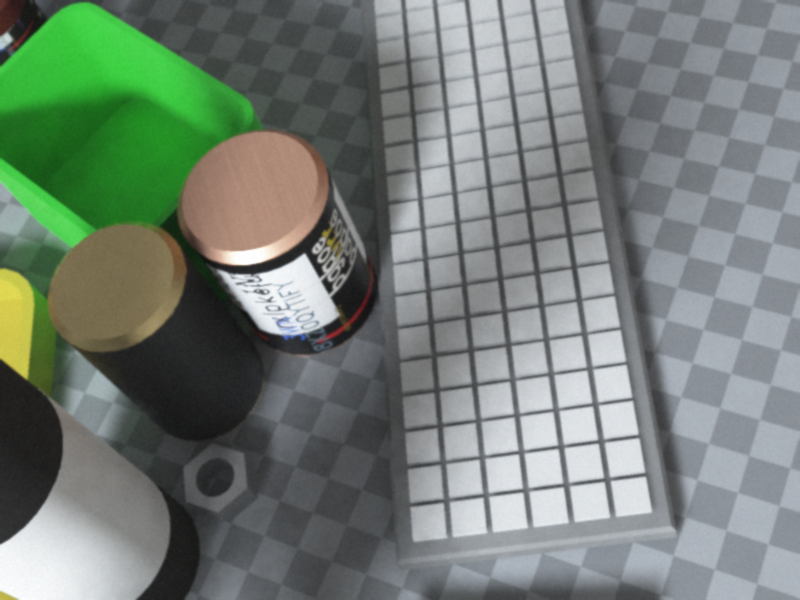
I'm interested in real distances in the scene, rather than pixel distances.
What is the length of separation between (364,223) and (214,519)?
0.598 feet

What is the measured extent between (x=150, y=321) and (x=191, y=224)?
0.06 m

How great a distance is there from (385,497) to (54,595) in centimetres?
16.4

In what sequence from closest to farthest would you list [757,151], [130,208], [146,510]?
1. [146,510]
2. [757,151]
3. [130,208]

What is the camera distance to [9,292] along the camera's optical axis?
0.67 m

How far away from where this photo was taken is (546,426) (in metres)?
0.56

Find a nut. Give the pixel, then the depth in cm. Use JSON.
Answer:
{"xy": [206, 471], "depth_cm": 59.4}

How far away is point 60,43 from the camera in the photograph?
2.181 feet

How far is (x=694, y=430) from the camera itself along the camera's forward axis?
560 millimetres

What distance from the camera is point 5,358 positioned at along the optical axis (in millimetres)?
659

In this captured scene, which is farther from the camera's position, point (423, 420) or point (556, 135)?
point (556, 135)

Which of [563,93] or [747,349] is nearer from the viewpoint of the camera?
[747,349]

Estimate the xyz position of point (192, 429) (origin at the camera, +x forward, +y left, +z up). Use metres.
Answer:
(0.594, 0.106, -0.066)

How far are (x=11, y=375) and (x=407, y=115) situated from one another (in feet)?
1.00

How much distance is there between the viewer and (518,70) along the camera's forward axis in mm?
659

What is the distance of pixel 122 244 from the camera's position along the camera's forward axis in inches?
20.84

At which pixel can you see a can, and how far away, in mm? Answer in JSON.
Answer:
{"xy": [156, 330], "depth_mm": 510}

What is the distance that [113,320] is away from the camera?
51.2 centimetres

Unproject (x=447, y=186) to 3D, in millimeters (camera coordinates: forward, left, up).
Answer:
(633, -26, 62)
